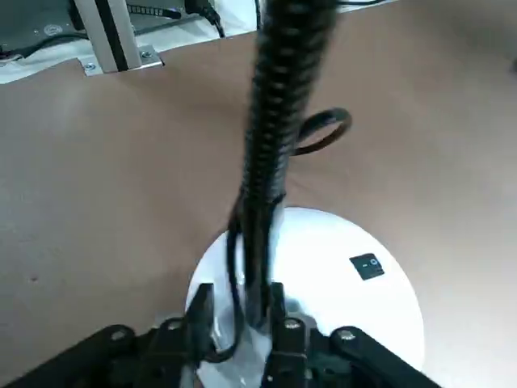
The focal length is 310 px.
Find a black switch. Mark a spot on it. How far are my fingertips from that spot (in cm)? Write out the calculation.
Where the fingertips would meet: at (243, 300), depth ~ 15.6 cm
Black switch: at (367, 264), depth ~ 19.9 cm
Ahead = object depth - fingertip depth = 19.9 - 15.6 = 4.3 cm
Right of the fingertips ~ 7.6 cm
Down from the fingertips ~ -0.9 cm
Straight-line distance = sqrt(ahead**2 + right**2 + down**2) = sqrt(4.3**2 + 7.6**2 + (-0.9)**2) = 8.8 cm
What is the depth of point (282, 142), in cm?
7.5
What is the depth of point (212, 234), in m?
0.225
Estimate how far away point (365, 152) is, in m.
0.285
